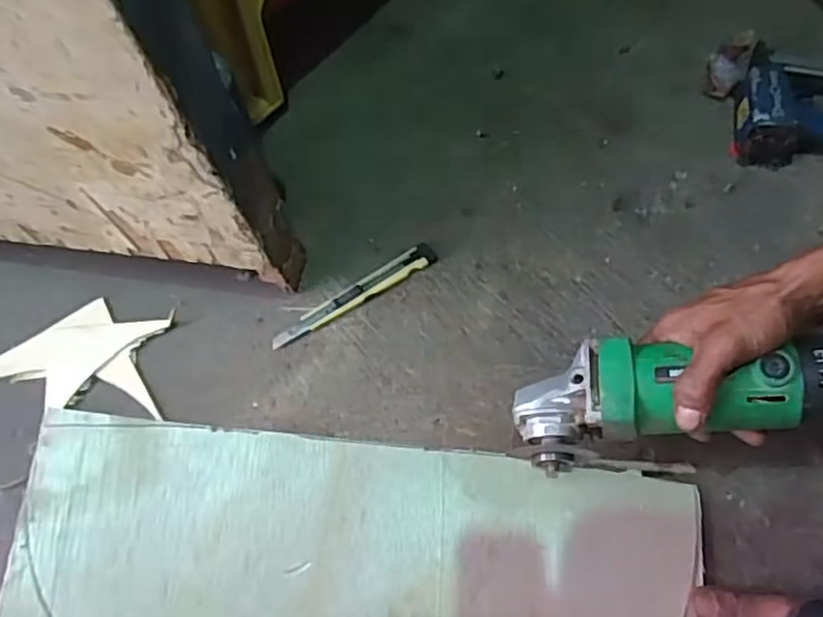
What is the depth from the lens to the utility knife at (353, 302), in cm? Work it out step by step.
Edges: (272, 344), (432, 250)
Actual size across the line of sight ≈ 16.4 cm
Size in pixels = √((432 − 272)² + (344 − 250)²) = 186 px
Focal length ≈ 690 px
Depth = focal length × actual size ÷ size in pixels = 690 × 16.4 ÷ 186 = 60.8 cm
